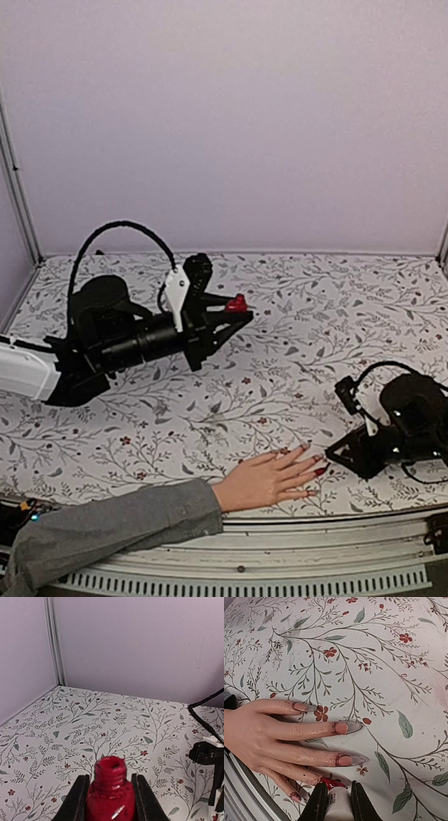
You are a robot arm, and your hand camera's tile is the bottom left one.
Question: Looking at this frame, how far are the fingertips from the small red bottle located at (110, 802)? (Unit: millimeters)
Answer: Around 29 millimeters, I'd say.

